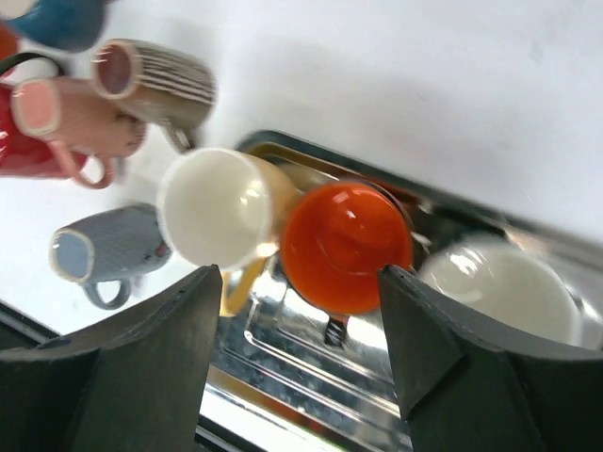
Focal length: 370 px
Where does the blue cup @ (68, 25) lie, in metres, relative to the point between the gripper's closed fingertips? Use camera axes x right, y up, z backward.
(-0.207, 0.200, -0.174)
